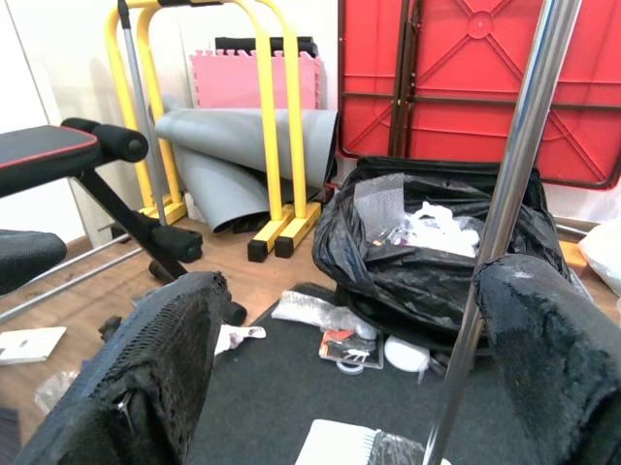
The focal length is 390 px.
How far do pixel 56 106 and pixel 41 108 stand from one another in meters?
0.039

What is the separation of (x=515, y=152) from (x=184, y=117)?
4.123 ft

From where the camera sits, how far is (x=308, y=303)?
38.58 inches

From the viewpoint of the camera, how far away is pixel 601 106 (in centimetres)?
105.1

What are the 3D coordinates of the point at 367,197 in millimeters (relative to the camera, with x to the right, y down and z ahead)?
(134, -67, 945)

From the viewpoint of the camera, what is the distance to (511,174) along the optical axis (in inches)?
8.65

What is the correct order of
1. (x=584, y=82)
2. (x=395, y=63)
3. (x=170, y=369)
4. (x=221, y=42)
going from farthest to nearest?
(x=221, y=42)
(x=395, y=63)
(x=584, y=82)
(x=170, y=369)

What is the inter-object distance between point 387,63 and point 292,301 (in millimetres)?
809

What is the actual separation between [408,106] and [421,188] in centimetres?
36.7

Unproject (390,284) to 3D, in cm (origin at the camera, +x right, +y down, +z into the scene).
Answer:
(16.3, 12.1, 80.9)

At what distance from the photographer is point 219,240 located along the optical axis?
1.350 m

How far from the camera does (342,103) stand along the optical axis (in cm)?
136.8

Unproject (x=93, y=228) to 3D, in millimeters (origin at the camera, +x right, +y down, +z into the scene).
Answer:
(-759, 11, 1376)

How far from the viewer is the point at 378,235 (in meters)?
0.989

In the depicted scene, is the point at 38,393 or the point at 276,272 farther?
the point at 276,272

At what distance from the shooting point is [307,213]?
1376 mm

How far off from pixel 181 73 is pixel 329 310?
4.003ft

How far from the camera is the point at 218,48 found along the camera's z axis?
1548mm

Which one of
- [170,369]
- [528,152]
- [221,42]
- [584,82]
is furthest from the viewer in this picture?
[221,42]

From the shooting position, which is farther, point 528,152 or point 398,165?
point 398,165

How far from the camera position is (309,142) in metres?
1.270

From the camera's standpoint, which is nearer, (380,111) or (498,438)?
(498,438)

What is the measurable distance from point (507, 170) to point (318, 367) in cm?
70.2
